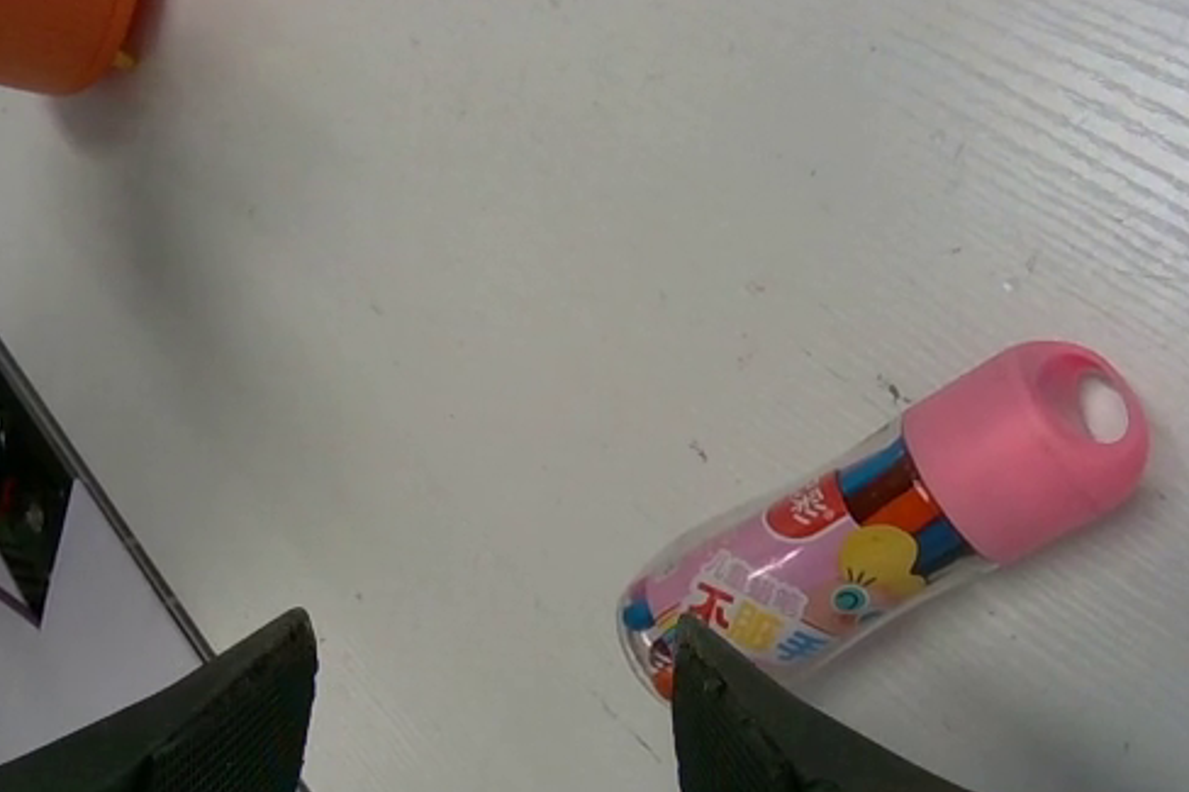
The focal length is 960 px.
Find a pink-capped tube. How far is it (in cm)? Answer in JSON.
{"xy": [1026, 449], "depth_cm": 20.0}
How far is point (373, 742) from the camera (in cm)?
41.3
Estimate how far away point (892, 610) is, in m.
0.23
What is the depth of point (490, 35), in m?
0.34
